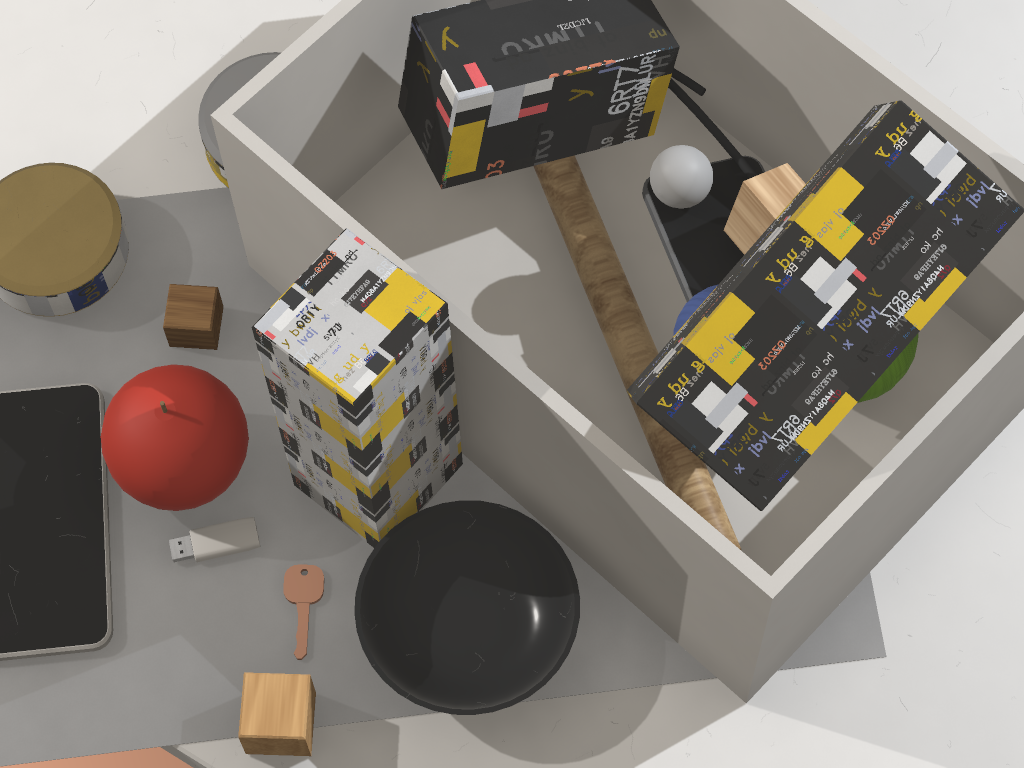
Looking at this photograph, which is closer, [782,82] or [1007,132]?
[782,82]

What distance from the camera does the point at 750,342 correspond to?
112.9 cm

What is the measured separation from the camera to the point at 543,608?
50.73 inches

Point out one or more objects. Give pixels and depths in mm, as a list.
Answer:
- bowl [467,607]: 1295 mm
- ball [681,176]: 1274 mm

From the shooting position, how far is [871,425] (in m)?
1.336

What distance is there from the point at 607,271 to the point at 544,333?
51 mm

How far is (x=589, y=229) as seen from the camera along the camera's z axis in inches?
53.54

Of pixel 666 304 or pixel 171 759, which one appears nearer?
pixel 666 304

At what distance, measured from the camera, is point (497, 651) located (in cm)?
128.5

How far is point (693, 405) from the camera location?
113.1cm

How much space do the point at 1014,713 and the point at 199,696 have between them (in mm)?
432

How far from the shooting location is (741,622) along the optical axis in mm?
1181

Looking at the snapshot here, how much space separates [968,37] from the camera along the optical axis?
144.1 centimetres

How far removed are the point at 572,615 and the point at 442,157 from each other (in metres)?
0.254

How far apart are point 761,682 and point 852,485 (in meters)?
0.128

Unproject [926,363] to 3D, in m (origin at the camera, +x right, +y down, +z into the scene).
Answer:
(0.232, -0.011, 1.350)

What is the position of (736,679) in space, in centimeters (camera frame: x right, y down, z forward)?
(11.7, 15.4, 125.7)

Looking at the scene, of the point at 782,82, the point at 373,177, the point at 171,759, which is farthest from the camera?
the point at 171,759
